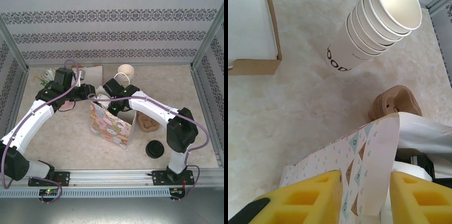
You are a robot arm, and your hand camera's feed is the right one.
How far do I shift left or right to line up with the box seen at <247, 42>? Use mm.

170 mm left

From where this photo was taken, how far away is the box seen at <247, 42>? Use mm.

263 mm

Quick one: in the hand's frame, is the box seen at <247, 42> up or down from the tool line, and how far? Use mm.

46 mm up

